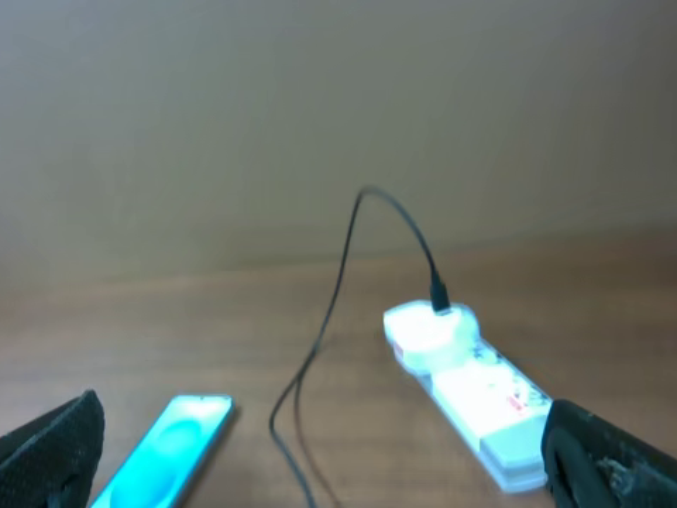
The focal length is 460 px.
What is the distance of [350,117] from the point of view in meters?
0.598

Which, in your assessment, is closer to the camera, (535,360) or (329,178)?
(535,360)

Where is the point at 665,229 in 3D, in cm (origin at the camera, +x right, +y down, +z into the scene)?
(41.5, -3.1, 59.0)

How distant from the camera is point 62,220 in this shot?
730 millimetres

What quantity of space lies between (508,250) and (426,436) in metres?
0.337

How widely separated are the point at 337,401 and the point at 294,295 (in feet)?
0.718

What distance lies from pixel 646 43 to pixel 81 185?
779 mm

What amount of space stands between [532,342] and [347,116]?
353 millimetres

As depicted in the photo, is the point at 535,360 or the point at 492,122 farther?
the point at 492,122

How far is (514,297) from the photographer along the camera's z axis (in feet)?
1.664

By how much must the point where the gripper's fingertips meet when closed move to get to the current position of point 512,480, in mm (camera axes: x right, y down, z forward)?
(114, 110, 199)

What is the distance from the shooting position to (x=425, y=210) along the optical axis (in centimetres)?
63.8

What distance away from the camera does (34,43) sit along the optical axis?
0.612m

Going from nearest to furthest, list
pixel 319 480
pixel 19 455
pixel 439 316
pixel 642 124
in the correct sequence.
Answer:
pixel 19 455, pixel 319 480, pixel 439 316, pixel 642 124

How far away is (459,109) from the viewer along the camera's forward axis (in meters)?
0.576

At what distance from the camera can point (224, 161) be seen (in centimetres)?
64.8

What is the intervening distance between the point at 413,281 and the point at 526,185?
0.646 feet

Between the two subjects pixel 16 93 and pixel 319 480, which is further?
pixel 16 93

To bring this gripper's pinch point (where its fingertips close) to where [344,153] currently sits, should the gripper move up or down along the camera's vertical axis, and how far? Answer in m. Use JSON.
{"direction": "up", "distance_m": 0.171}

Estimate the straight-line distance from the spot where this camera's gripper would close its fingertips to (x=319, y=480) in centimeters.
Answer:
27.2

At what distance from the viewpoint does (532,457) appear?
11.47 inches

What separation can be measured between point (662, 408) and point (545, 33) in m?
0.411

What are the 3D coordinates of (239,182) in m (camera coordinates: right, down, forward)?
(-0.144, -0.103, 0.659)

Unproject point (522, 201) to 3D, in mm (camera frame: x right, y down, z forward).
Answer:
(244, -70, 614)

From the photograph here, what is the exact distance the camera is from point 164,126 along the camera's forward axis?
0.638 metres

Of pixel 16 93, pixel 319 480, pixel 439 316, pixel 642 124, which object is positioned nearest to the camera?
pixel 319 480

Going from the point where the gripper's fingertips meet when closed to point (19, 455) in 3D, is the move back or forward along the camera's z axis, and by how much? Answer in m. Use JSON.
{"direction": "back", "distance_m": 0.027}
